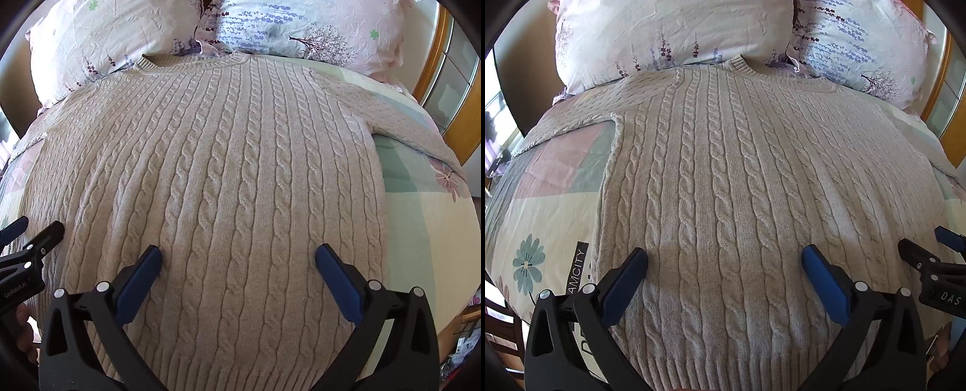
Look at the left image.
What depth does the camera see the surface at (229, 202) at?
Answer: 11.3 cm.
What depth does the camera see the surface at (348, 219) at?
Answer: 11.0 cm.
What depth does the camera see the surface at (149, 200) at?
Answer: 11.1 cm.
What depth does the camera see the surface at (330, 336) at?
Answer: 7.5 cm.
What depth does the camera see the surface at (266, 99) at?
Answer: 16.5 cm.
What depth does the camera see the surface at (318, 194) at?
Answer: 11.7 cm.
